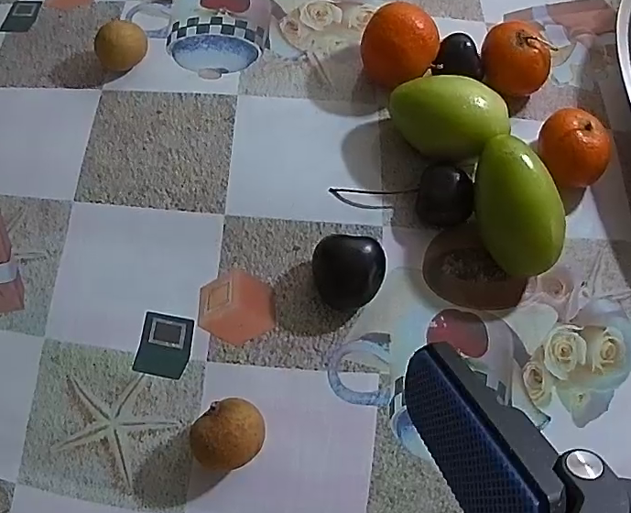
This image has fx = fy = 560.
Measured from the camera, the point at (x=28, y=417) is 19.9 centimeters away.
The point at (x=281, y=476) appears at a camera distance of 20.3 centimeters.
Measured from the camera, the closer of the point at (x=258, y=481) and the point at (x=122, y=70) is the point at (x=258, y=481).
